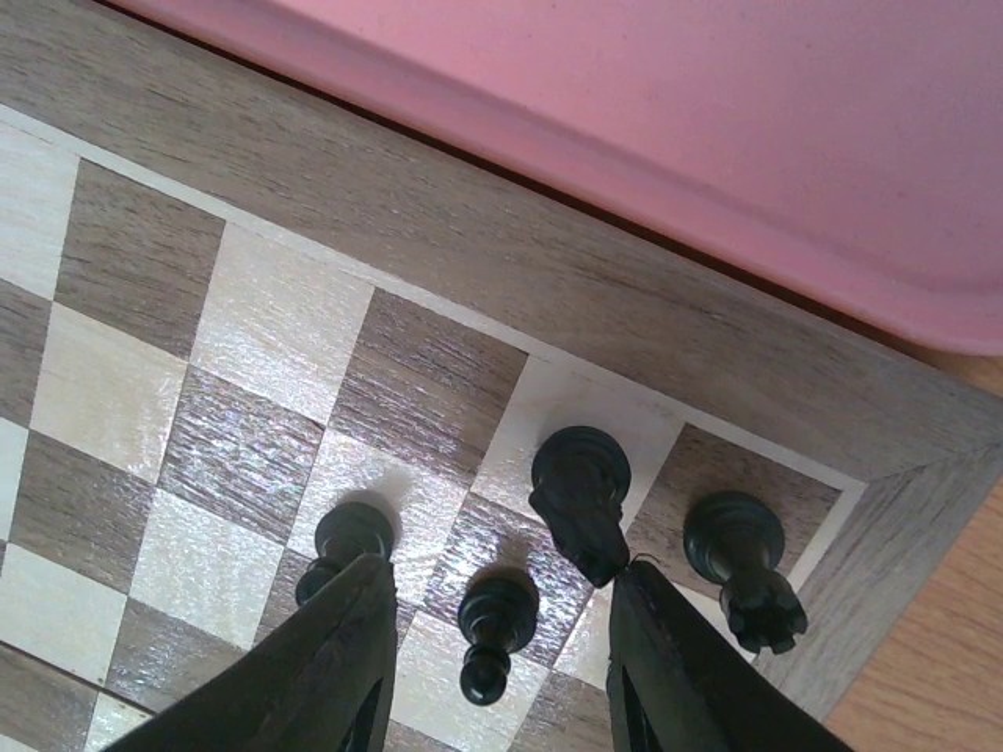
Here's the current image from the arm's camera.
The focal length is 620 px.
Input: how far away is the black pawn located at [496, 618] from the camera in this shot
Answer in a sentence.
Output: The black pawn located at [496, 618] lies at roughly 116 millimeters from the camera.
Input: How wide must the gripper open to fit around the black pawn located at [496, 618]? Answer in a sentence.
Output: The true width of the black pawn located at [496, 618] is 13 millimeters.
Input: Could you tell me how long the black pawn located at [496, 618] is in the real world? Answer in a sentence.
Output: End to end, the black pawn located at [496, 618] spans about 24 millimeters.
